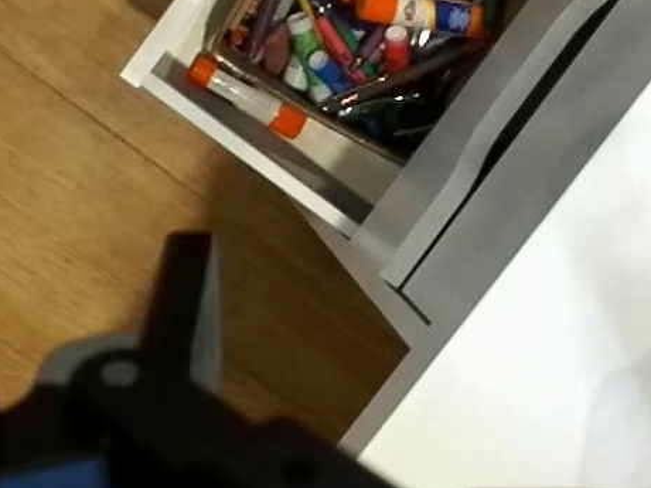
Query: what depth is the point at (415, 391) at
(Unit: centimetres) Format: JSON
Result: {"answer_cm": 52.9}
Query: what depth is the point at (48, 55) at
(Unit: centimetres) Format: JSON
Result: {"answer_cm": 115.3}
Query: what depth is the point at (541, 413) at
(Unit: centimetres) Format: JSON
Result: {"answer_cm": 54.7}
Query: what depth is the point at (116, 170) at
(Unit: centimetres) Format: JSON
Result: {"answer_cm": 119.5}
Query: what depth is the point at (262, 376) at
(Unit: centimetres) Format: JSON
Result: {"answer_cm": 128.3}
